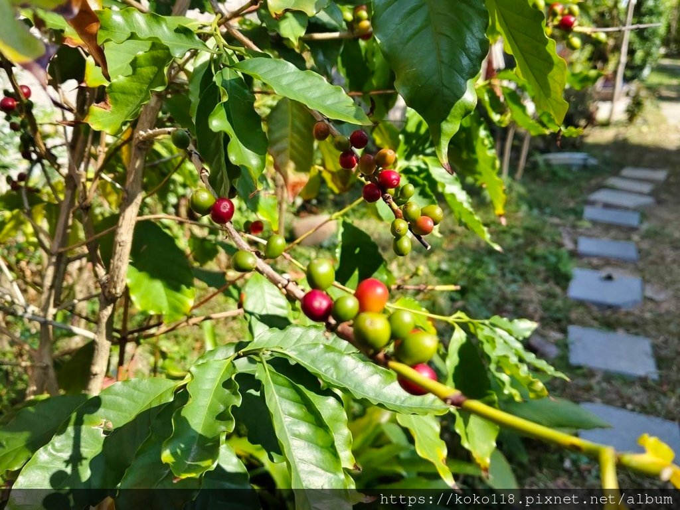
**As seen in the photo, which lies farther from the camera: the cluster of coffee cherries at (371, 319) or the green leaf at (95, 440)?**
I'd go with the green leaf.

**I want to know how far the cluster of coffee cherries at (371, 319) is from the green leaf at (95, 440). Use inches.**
7.4 in

